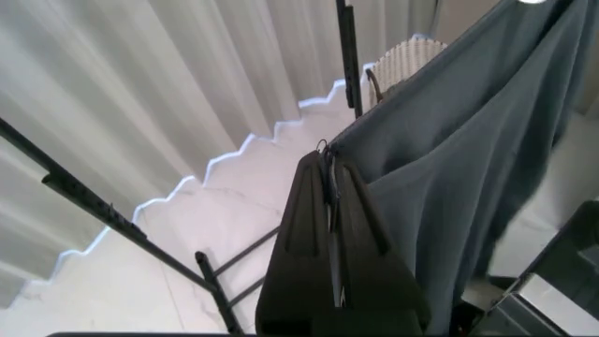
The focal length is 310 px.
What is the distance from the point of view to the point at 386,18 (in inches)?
62.16

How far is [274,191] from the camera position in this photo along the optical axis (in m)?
1.377

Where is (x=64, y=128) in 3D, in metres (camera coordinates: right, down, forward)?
(-0.842, -0.154, 1.089)

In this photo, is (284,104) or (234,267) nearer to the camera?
(234,267)

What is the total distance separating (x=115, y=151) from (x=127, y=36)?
1.507ft

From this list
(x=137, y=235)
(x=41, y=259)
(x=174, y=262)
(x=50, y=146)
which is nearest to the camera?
(x=137, y=235)

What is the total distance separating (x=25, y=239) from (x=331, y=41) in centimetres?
158.9

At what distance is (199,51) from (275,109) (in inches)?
18.68

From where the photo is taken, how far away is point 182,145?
4.484ft

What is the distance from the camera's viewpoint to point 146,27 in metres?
1.036

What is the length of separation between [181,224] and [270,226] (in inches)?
16.70

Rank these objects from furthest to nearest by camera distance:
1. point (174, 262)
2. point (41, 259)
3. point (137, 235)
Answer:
1. point (41, 259)
2. point (174, 262)
3. point (137, 235)

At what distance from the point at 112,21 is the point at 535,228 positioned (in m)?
1.562

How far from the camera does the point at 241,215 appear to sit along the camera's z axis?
1.330m

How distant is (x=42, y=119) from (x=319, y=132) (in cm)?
111.1

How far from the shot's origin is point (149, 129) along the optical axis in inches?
48.99

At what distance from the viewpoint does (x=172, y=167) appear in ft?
4.709

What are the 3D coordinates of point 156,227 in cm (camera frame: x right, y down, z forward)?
(-64.0, 25.8, 138.5)

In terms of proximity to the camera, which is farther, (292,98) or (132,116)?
(292,98)

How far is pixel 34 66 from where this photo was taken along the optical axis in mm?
933

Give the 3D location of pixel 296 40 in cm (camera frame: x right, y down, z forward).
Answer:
(-0.5, -59.3, 137.9)

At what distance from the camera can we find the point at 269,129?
1.543 meters

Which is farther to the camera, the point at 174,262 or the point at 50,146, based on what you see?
the point at 50,146
